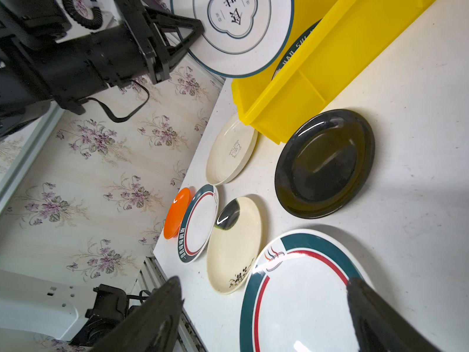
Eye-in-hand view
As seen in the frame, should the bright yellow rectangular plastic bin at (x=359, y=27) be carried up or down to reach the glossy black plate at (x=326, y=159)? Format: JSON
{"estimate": "down"}
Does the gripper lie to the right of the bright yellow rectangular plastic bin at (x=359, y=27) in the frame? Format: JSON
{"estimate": false}
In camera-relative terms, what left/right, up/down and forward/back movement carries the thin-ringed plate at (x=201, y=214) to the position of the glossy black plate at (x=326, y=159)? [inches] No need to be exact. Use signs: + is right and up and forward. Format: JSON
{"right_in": 10, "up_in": 4, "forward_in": -9}
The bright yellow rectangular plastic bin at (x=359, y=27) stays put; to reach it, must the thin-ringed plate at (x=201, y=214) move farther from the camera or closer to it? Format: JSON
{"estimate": "closer"}
